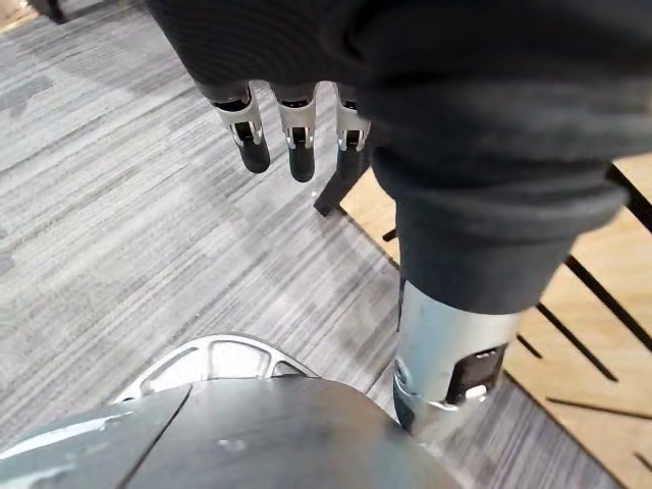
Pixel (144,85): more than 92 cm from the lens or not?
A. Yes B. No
B
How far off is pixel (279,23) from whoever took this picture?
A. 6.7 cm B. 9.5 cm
A
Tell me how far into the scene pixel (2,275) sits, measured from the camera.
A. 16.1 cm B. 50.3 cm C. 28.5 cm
B
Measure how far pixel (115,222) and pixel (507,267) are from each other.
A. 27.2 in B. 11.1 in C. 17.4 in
A
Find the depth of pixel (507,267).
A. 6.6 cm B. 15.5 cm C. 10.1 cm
A
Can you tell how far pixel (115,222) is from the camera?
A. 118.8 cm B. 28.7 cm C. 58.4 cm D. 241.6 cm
C
